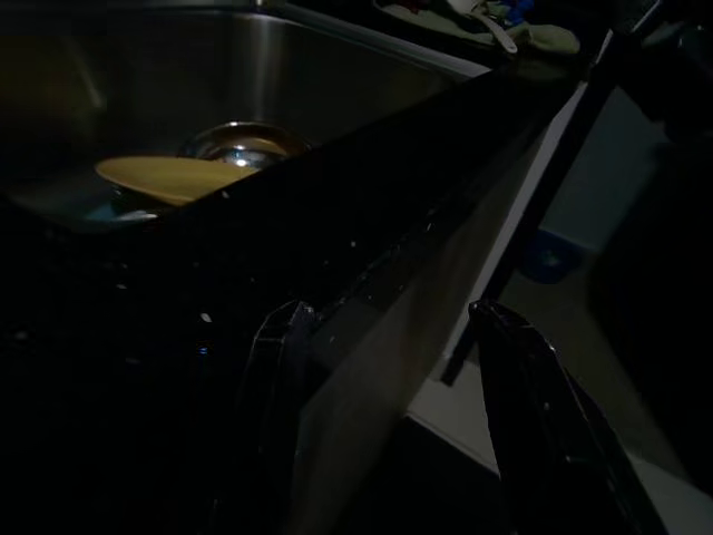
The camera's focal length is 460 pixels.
- How much distance separates the camera from the point at [500, 21]?
[A] 2348 millimetres
[B] 372 millimetres
[C] 1270 millimetres
[D] 687 millimetres
- [D]
- dist the point at [588, 415] to the point at [500, 21]?
[A] 1482 millimetres
[B] 749 millimetres
- [B]
- How far does the point at [599, 46] sit from the point at [271, 328]?
[A] 833 millimetres
[B] 1504 millimetres
[C] 461 millimetres
- [A]
- Give an estimate of the distance between the point at [490, 36] and the point at [270, 32].
[A] 303 millimetres
[B] 97 millimetres
[C] 172 millimetres
- [A]
- From where this photo was taken, how far away is the point at [394, 67]?
[A] 319 millimetres
[B] 613 millimetres
[C] 86 millimetres
[D] 166 millimetres
- [B]
- Need to know the nearer one: the point at [270, 32] or the point at [271, 328].
[A] the point at [270, 32]
[B] the point at [271, 328]
- [B]
- Camera-to-point at [599, 46] range?
[A] 726 millimetres
[B] 375 millimetres
- [A]
